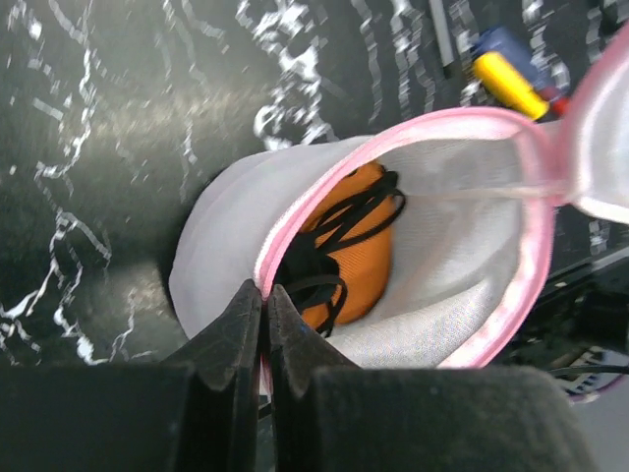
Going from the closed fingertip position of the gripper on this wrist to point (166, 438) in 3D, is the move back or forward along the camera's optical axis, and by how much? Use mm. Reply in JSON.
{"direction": "back", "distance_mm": 118}

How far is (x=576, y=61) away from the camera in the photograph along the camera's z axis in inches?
17.58

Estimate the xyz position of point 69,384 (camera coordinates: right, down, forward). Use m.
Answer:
(-0.019, 0.011, 0.031)

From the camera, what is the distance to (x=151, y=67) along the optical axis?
0.26 m

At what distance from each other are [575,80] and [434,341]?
37.2cm

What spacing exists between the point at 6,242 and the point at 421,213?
245mm

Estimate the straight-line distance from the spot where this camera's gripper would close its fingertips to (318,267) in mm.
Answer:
97

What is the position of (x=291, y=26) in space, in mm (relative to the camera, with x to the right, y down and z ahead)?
(-17, -149, 301)

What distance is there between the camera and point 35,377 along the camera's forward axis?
3.1cm

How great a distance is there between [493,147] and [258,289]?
0.14 m

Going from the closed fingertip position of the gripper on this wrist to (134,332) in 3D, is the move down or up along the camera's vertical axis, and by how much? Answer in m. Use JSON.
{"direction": "down", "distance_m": 0.045}

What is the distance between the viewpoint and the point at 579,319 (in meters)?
0.47

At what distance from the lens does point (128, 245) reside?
263 mm

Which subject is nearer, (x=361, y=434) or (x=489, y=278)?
(x=361, y=434)

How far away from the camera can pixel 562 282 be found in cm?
47.5

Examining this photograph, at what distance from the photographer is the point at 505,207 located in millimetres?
218

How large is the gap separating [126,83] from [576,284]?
476mm

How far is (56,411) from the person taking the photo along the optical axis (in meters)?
0.03

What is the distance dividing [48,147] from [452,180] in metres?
0.23

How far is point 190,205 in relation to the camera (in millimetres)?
279

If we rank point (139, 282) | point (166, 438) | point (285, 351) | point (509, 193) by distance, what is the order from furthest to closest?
1. point (139, 282)
2. point (509, 193)
3. point (285, 351)
4. point (166, 438)

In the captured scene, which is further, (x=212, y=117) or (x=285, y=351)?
(x=212, y=117)

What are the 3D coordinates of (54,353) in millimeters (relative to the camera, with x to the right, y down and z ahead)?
(-162, 73, 248)

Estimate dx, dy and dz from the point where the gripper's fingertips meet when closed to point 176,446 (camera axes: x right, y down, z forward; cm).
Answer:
(0.8, -0.3, -11.7)

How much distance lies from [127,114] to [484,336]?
238 mm

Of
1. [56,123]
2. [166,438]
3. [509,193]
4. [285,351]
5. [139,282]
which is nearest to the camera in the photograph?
[166,438]

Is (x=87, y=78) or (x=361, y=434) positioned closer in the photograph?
(x=361, y=434)
